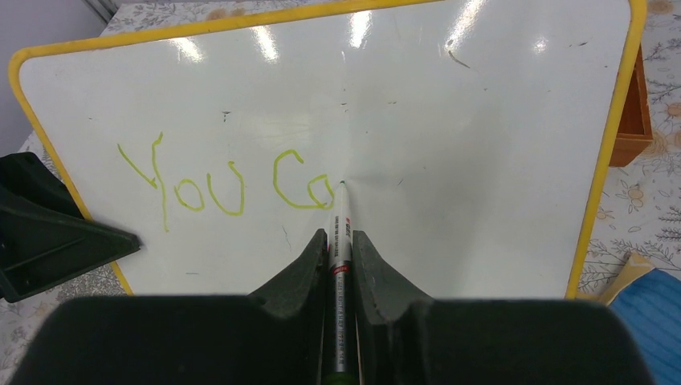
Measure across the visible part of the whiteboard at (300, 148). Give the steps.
Real size ~ 33.9 cm
Edge pixels: (53, 148), (598, 148)
Apparent size = 598 - 53 = 545 px
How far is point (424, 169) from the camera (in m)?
0.20
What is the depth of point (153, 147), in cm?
22.4
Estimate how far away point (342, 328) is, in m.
0.09
